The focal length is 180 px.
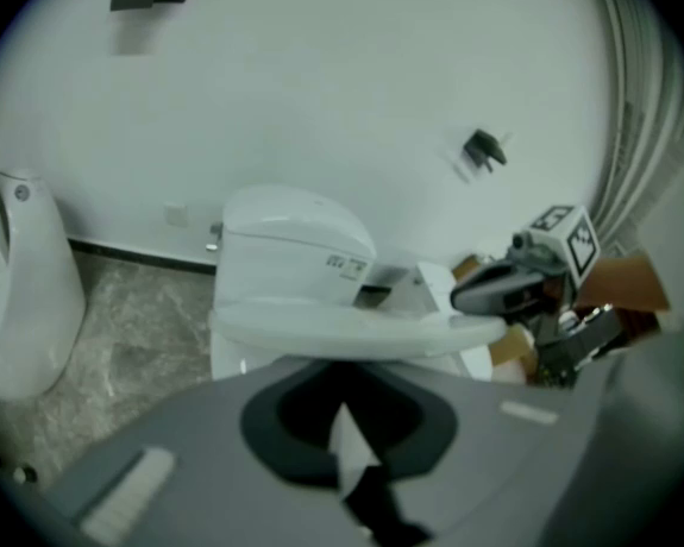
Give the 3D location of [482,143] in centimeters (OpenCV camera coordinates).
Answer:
(52.4, -47.8, 47.0)

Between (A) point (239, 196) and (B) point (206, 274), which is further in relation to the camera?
(B) point (206, 274)

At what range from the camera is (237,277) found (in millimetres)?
361

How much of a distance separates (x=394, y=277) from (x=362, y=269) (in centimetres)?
81.7

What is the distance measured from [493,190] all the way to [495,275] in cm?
90.5

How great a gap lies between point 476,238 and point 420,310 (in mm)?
720

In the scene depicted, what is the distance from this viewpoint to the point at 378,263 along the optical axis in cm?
104.1

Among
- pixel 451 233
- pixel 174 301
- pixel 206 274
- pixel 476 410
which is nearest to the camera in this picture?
pixel 476 410

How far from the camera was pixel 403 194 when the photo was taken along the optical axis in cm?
66.6

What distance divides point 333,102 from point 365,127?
0.121 metres

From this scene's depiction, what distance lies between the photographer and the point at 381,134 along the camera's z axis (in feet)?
1.511

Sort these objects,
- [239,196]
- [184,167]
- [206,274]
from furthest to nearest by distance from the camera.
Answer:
[206,274]
[184,167]
[239,196]

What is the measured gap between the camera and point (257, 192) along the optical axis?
1.154 ft

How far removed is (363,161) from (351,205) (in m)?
0.178

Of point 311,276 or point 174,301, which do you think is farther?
point 174,301

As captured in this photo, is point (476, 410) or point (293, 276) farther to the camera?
point (293, 276)

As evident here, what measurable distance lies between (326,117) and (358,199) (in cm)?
31.3

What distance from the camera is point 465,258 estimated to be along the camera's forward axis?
48.93 inches

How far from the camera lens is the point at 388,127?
44.5cm

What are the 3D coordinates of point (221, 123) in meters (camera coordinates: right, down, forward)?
(-0.322, -0.399, 0.334)

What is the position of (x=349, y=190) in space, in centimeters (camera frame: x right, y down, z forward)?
(2.6, -30.0, 61.1)

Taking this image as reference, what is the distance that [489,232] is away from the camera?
40.31 inches

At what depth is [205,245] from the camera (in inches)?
25.61
